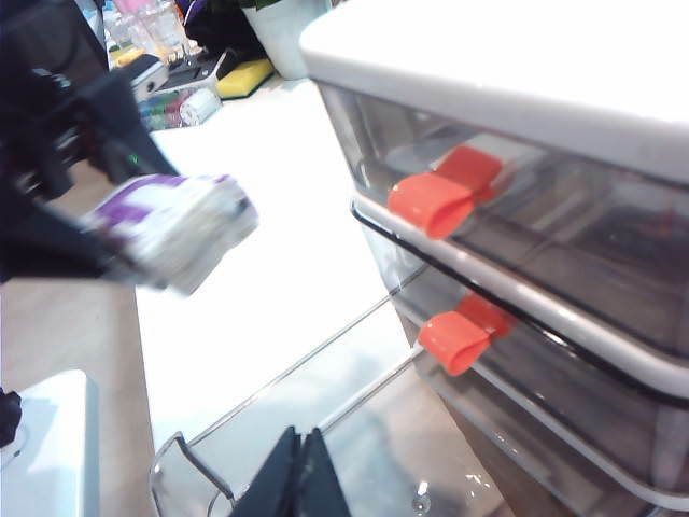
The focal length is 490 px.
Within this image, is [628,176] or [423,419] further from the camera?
[423,419]

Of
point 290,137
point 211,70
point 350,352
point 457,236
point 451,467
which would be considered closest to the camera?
point 457,236

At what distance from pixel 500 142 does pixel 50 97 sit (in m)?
0.217

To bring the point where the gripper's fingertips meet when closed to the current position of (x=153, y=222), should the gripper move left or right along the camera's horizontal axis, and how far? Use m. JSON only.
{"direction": "left", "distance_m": 0.069}

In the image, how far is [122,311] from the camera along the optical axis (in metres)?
1.714

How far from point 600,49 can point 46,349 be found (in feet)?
6.491

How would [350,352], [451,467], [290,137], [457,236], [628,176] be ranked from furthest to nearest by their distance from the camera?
[290,137], [350,352], [451,467], [457,236], [628,176]

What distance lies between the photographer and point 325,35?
124 millimetres

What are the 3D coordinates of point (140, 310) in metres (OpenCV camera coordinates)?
(-0.213, 0.055, 0.498)

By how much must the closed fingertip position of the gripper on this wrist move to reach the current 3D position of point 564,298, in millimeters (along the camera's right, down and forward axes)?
(55, -28, 11)

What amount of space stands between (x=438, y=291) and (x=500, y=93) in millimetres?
83

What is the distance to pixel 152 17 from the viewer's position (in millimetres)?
1109

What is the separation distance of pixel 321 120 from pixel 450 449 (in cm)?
52.9

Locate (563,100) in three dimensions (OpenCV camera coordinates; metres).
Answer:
(0.033, -0.024, 0.075)

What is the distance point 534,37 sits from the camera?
9.0cm

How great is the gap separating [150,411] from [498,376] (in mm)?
329

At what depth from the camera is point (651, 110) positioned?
66 millimetres

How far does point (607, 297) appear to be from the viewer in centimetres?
9.7

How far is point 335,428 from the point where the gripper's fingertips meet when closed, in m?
0.246

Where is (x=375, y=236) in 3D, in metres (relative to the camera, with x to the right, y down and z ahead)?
(0.008, -0.007, 0.165)

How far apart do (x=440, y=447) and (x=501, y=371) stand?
167 mm

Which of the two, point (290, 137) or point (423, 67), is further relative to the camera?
point (290, 137)

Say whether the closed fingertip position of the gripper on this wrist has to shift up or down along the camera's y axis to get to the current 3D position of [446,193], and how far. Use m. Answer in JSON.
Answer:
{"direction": "up", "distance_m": 0.051}

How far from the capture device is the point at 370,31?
0.117m

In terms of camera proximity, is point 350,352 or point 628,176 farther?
point 350,352

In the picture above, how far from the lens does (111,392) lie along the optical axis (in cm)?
142.8

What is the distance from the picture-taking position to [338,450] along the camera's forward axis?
0.317 meters
